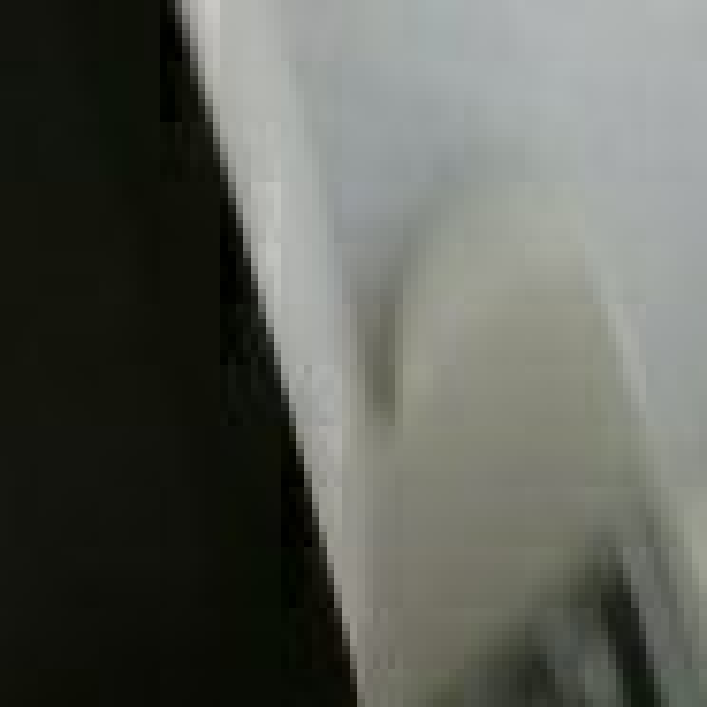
What depth would a depth sensor at the camera report for the spot at pixel <171, 383>, in centimetres? Answer in JSON.

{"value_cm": 18.4}

How far apart are the spot at pixel <247, 140> and the spot at pixel <171, 383> in real space, point to point, in centimetres? Answer in JSON.

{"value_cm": 2.9}

What's the depth to the spot at pixel <680, 399>, in centimetres? Answer in JSON.

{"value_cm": 18.0}

How far is the spot at pixel <26, 520> from me, looking through this camera, in centimetres? Answer in JSON.

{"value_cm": 18.8}

What is the depth value of the spot at pixel <186, 376>, in centimetres? Answer in JSON.

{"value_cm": 18.3}

